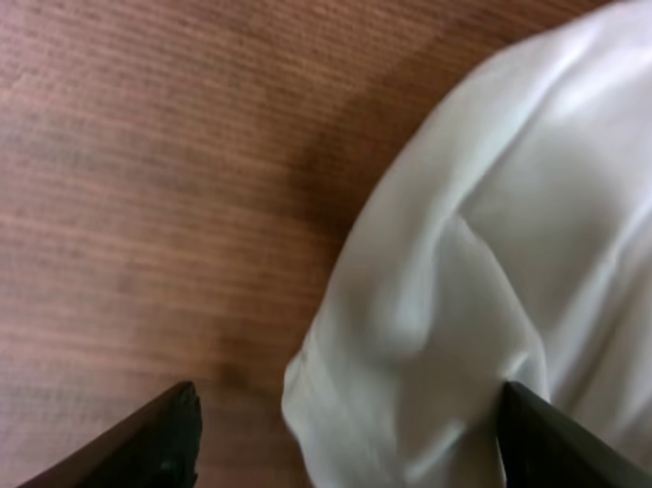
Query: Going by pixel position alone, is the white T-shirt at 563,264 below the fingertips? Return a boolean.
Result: false
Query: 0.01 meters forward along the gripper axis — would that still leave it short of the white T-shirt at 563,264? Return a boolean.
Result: true
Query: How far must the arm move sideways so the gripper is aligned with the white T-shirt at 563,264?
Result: right 5.3 centimeters
